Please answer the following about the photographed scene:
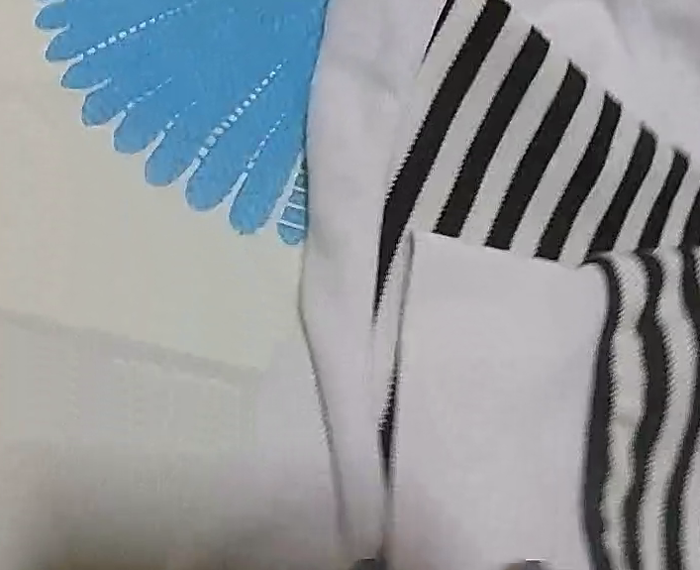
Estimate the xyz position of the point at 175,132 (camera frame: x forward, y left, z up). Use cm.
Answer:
(20.5, 5.1, 4.5)

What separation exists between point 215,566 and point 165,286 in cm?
7.2

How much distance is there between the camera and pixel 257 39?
0.221m

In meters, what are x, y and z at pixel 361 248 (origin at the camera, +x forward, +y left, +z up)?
(0.195, -0.003, 0.010)

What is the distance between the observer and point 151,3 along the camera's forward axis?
0.220m

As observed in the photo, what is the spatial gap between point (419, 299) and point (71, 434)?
96 mm

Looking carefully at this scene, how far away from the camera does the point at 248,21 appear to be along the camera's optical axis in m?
0.223

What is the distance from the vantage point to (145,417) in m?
0.177

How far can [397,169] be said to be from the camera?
0.636 ft

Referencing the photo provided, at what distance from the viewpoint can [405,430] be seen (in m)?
0.180

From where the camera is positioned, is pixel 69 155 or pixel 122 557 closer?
pixel 122 557

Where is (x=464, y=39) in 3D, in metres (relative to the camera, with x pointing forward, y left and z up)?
(0.196, -0.030, 0.069)

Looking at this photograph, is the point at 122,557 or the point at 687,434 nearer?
the point at 122,557

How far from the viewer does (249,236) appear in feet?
0.650

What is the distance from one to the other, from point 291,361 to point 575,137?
10.2cm

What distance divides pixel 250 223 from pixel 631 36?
15.6 centimetres

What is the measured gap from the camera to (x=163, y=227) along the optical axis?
0.640ft

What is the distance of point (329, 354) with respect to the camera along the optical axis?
0.622 feet

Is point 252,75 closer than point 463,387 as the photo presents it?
No

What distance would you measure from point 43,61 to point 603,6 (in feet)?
0.628

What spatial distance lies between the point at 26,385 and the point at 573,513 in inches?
5.75
